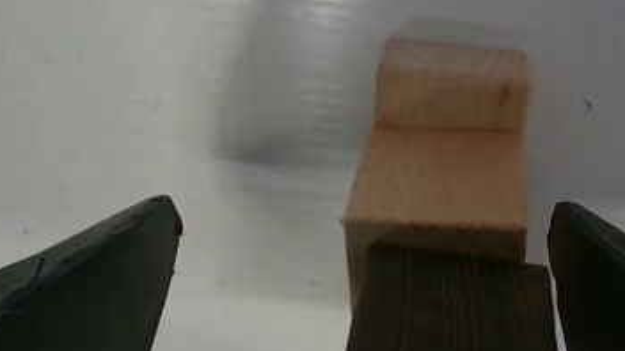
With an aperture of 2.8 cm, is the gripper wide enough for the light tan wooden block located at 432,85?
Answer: Yes
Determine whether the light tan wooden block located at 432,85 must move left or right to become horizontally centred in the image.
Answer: Left
